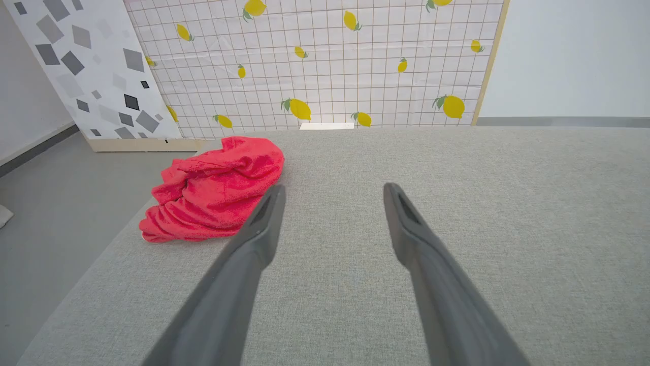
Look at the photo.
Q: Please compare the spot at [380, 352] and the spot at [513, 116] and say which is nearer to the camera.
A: That would be the spot at [380, 352].
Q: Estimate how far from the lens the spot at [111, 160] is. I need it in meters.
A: I'd estimate 1.233 m.
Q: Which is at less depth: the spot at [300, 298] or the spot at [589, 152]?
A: That would be the spot at [300, 298].
